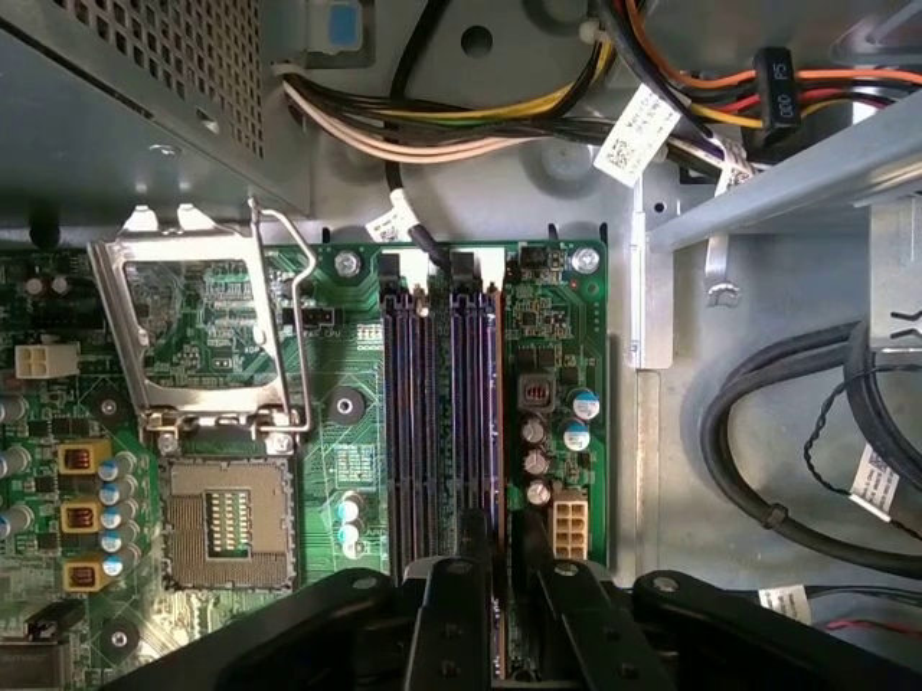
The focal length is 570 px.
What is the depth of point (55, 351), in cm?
16.9
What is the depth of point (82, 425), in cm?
17.8
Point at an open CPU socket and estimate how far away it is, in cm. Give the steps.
Pixel: (224, 518)
Edges: (229, 462), (229, 588)
Size in pixels = 588 − 462 = 126 px
True size ≈ 4.0 cm
Depth = focal length × true size ÷ size in pixels = 570 × 4.0 ÷ 126 = 18.1 cm
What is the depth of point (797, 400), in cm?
18.8
